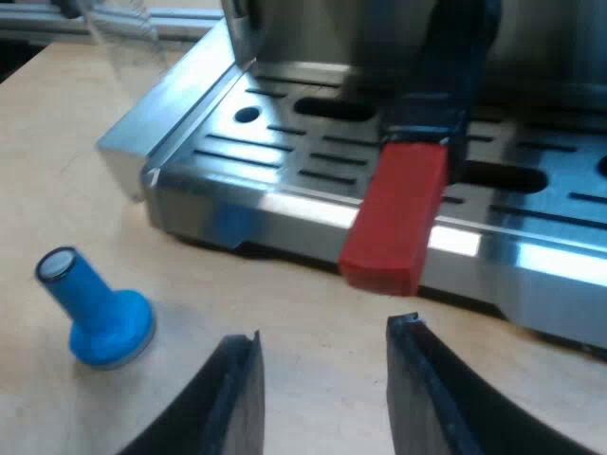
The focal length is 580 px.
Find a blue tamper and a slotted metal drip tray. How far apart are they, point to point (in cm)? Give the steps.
Blue tamper: pixel (95, 313), depth: about 32.2 cm
Slotted metal drip tray: pixel (285, 161), depth: about 34.0 cm
Offset in the image plane: about 13.5 cm
Depth offset = 34.0 - 32.2 = 1.8 cm
Distance = sqrt(offset in the image plane^2 + depth offset^2) = sqrt(13.5^2 + 1.8^2) = 13.6 cm
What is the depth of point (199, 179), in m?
0.349
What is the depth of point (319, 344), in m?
0.319
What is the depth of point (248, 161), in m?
0.350
